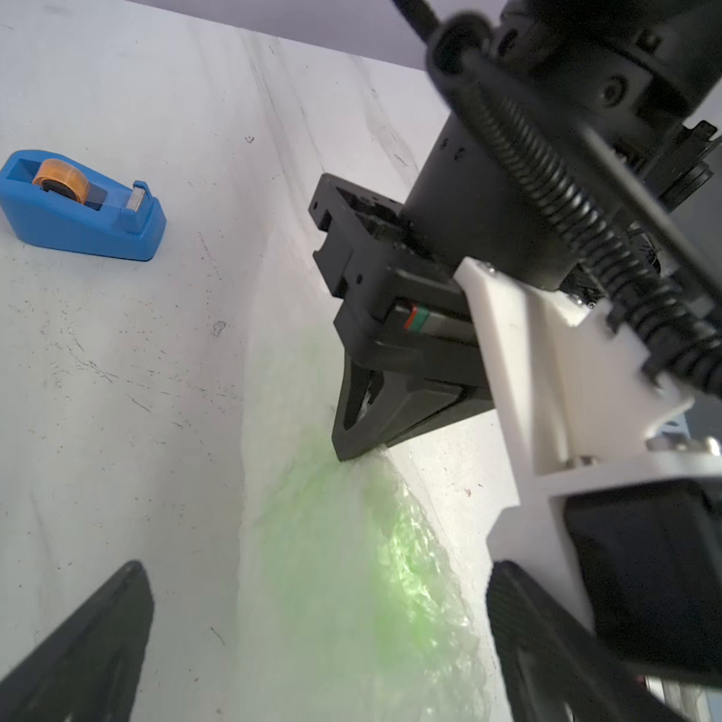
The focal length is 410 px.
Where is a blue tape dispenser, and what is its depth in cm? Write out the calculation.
Position in the image: (68, 209)
Endpoints: (64, 250), (90, 169)
Apparent span = sqrt((90 - 64)^2 + (250 - 169)^2) = 85 px
True span: about 6.6 cm
Depth = focal length * true span / apparent span = 410 * 6.6 / 85 = 31.8 cm
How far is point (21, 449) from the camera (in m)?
0.276
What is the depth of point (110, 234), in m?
0.330
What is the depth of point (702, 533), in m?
0.073
